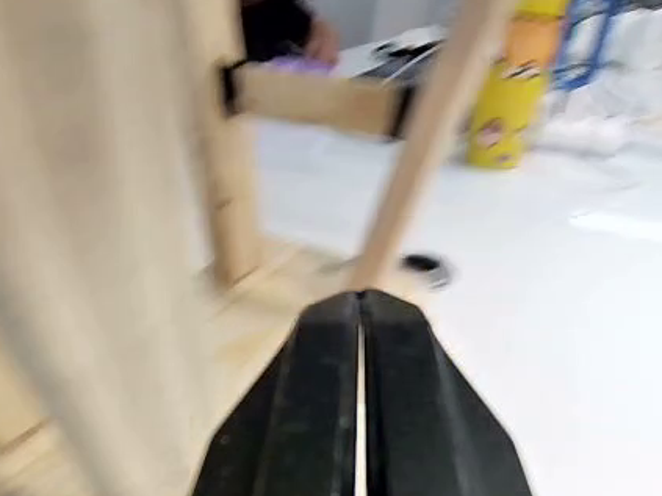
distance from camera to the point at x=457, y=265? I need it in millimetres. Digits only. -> 368
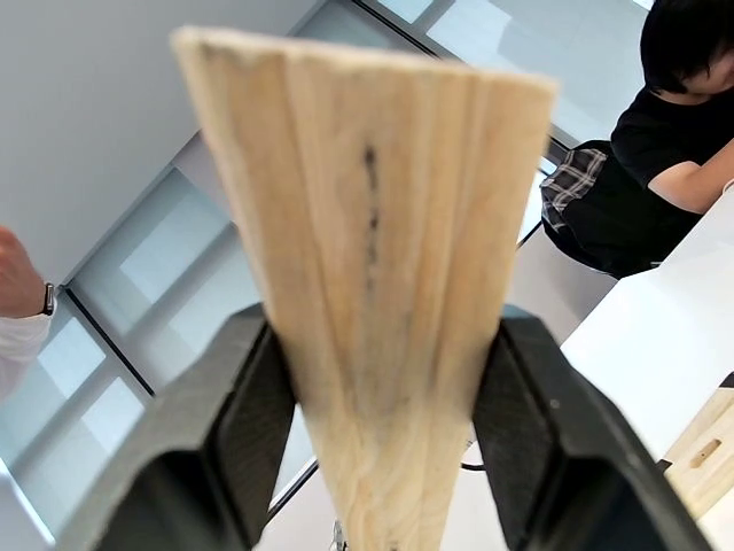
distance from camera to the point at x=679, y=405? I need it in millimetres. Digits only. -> 368
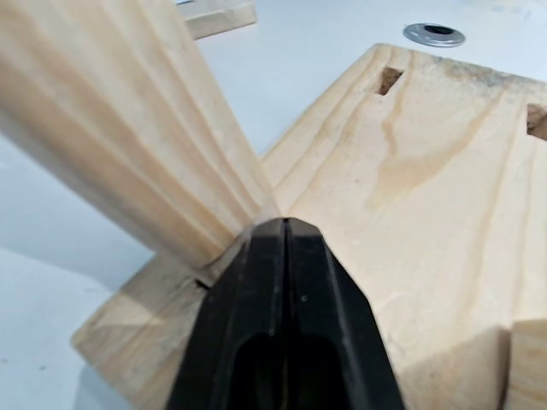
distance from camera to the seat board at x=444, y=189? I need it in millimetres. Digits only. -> 114
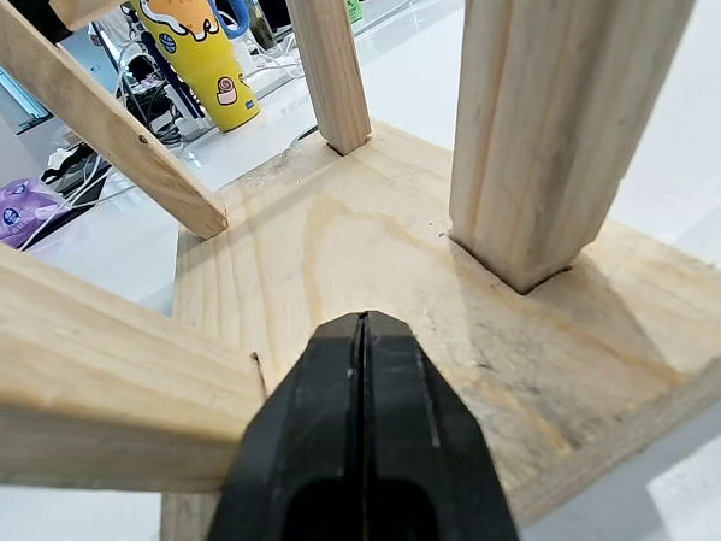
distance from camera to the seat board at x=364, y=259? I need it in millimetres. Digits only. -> 134
